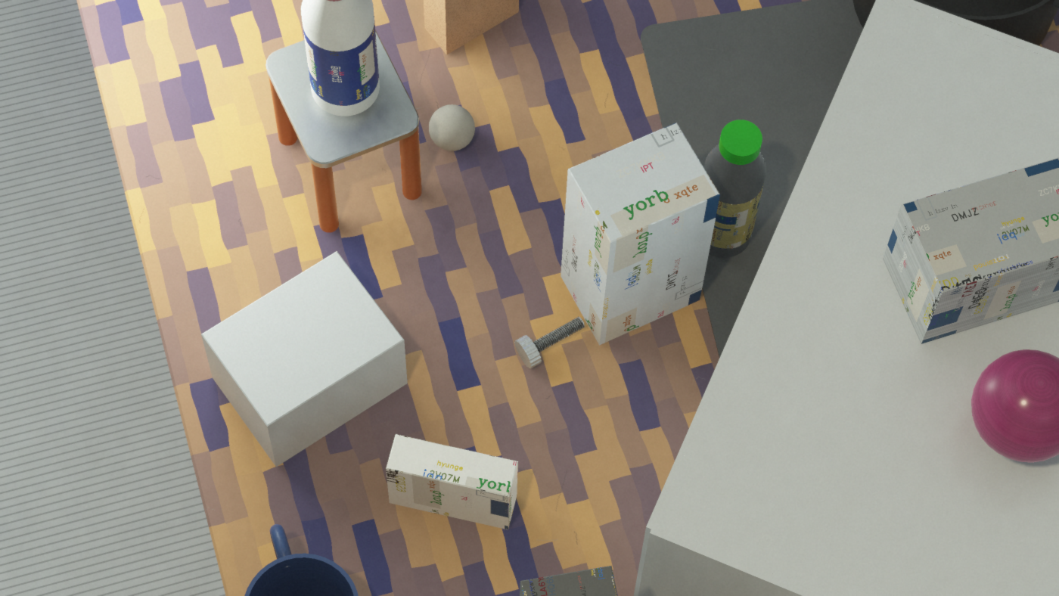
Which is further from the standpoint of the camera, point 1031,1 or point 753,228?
point 1031,1

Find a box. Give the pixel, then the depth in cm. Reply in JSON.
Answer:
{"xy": [306, 358], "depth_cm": 166.1}

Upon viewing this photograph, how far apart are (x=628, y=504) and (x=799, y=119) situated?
1.165 feet

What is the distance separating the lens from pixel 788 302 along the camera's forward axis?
4.836 ft

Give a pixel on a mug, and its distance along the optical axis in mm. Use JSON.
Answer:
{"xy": [299, 573], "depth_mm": 1617}

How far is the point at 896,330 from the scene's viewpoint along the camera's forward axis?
1.467m

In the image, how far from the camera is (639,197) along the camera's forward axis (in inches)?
63.70

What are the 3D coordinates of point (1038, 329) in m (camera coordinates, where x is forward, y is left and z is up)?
(1.469, -0.322, -0.020)

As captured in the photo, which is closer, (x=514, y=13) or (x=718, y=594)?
(x=718, y=594)

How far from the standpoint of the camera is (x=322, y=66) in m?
1.652

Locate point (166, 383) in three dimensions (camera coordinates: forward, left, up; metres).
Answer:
(2.482, 0.387, -0.091)

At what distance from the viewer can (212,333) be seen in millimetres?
1668

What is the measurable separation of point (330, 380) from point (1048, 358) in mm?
523

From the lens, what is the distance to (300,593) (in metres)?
1.654

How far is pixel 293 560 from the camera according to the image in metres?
1.592

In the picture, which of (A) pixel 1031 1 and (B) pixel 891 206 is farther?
(A) pixel 1031 1

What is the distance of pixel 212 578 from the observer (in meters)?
2.388

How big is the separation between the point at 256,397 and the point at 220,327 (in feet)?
0.202

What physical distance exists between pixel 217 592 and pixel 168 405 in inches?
8.58
